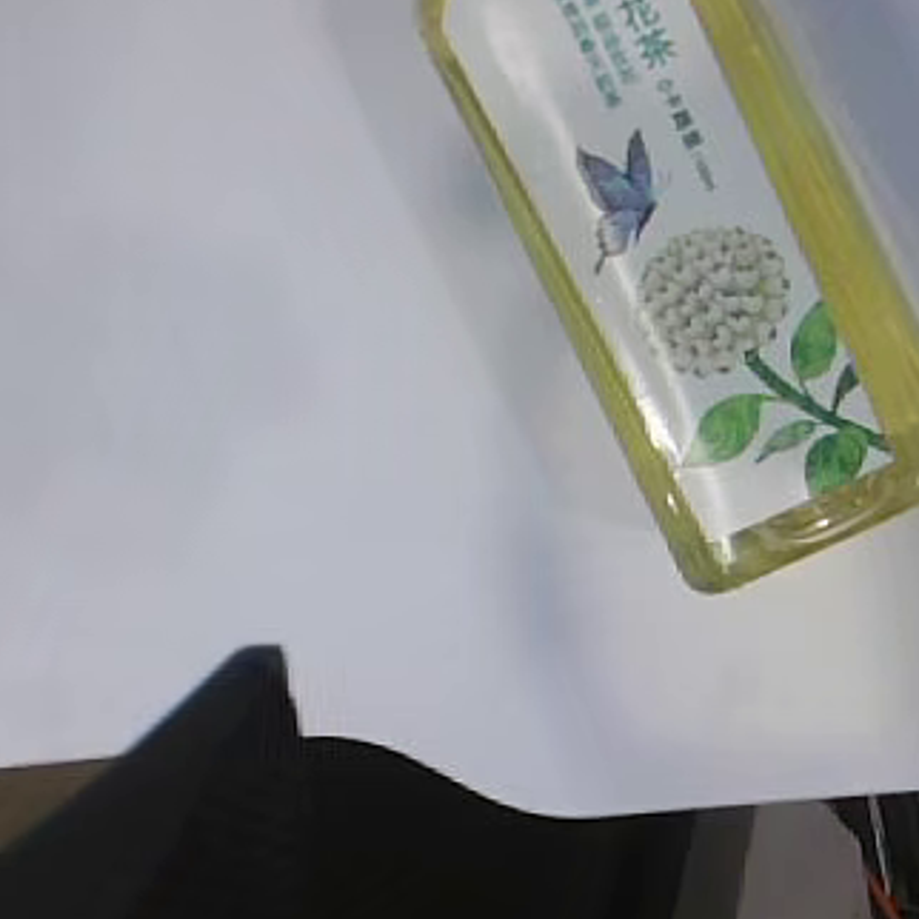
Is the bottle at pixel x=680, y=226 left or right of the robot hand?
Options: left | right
right

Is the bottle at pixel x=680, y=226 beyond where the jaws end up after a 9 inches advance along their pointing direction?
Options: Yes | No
No

